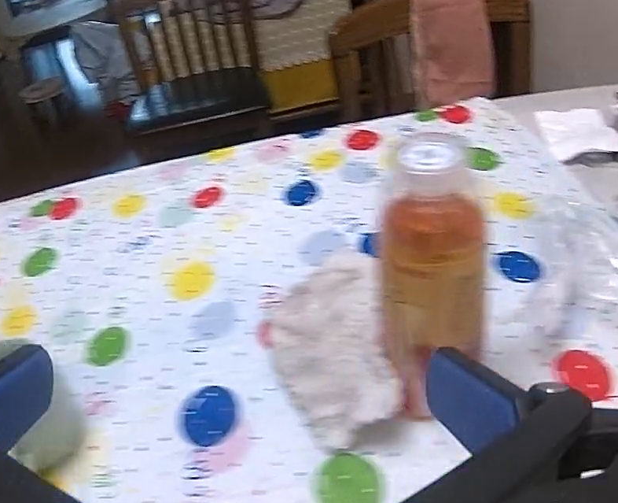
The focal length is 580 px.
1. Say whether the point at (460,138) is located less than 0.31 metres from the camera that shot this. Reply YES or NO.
NO
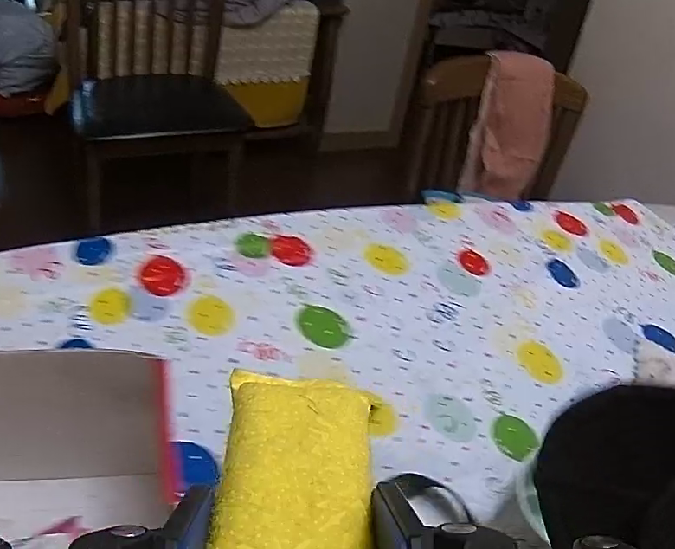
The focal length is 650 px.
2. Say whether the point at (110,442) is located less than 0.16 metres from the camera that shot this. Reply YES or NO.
NO
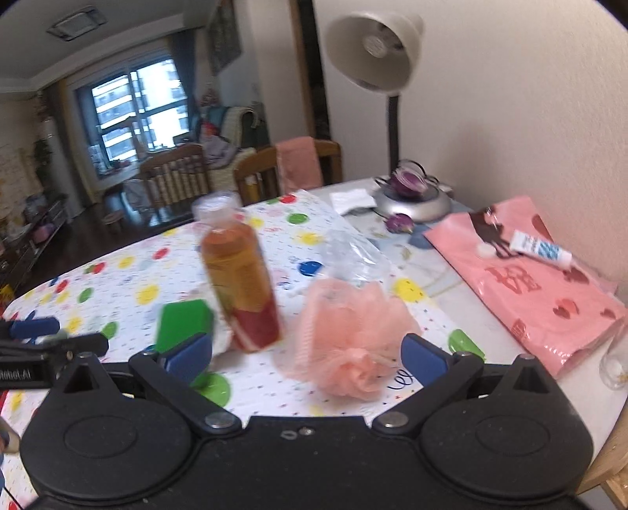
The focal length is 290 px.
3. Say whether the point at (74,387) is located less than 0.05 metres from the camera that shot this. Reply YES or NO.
NO
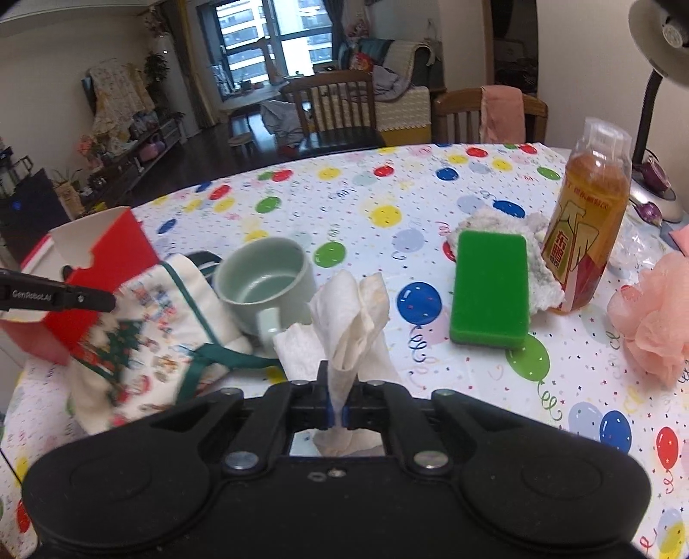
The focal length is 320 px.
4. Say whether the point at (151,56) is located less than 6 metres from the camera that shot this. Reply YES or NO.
YES
